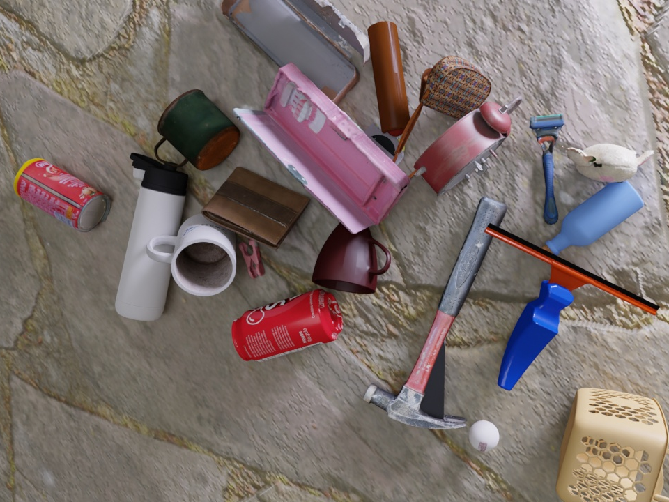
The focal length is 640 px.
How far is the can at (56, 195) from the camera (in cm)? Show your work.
Edge pixels: (18, 170), (104, 219)
Physical size across the view ≈ 14.8 cm
Size in pixels = √((104 - 18)² + (219 - 170)²) = 99 px
Depth = focal length × physical size / size in pixels = 640 × 14.8 / 99 = 95.7 cm
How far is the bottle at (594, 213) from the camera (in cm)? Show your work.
Edge pixels: (549, 249), (634, 188)
Physical size across the view ≈ 13.2 cm
Size in pixels = √((634 - 549)² + (249 - 188)²) = 105 px
Depth = focal length × physical size / size in pixels = 640 × 13.2 / 105 = 80.5 cm
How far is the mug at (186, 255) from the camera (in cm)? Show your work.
Edge pixels: (159, 235), (219, 293)
Physical size across the view ≈ 11.3 cm
Size in pixels = √((219 - 159)² + (293 - 235)²) = 83 px
Depth = focal length × physical size / size in pixels = 640 × 11.3 / 83 = 87.1 cm
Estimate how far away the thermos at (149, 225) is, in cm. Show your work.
Edge pixels: (160, 161), (142, 320)
Physical size across the view ≈ 23.5 cm
Size in pixels = √((160 - 142)² + (320 - 161)²) = 160 px
Depth = focal length × physical size / size in pixels = 640 × 23.5 / 160 = 94.0 cm
